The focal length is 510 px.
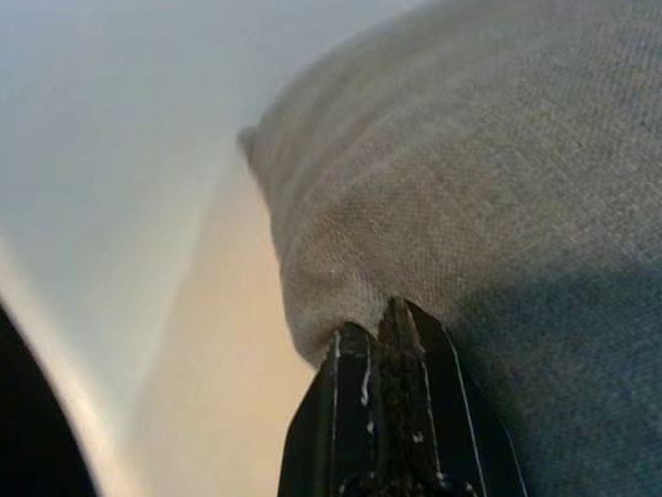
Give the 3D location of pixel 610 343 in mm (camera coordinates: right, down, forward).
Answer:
(43, 15, 79)

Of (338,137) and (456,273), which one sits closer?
(456,273)

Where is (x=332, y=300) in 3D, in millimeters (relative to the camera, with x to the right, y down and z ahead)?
(0, 12, 119)

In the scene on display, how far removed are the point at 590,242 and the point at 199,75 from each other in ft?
0.760

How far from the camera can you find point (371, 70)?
0.642 feet

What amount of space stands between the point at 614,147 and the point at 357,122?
7.7 centimetres

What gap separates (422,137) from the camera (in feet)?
0.374

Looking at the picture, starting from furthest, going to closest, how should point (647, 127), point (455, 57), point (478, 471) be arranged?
1. point (455, 57)
2. point (647, 127)
3. point (478, 471)

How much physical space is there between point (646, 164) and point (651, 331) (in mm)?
29

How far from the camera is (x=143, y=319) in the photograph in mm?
283

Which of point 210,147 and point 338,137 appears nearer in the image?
point 338,137

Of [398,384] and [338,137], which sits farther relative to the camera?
[338,137]

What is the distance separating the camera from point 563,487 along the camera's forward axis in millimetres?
77

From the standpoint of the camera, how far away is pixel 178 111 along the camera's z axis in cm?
26.6

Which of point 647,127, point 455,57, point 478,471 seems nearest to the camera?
point 478,471

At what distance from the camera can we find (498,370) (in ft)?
0.286

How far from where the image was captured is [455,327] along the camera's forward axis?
95 millimetres

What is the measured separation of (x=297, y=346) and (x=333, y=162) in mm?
51

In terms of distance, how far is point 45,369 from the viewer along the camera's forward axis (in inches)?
11.20

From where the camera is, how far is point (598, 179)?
0.089 m

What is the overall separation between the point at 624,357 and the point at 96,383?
0.280 m

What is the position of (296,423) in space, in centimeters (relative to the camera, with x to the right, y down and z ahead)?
(-0.5, 2.7, 7.8)
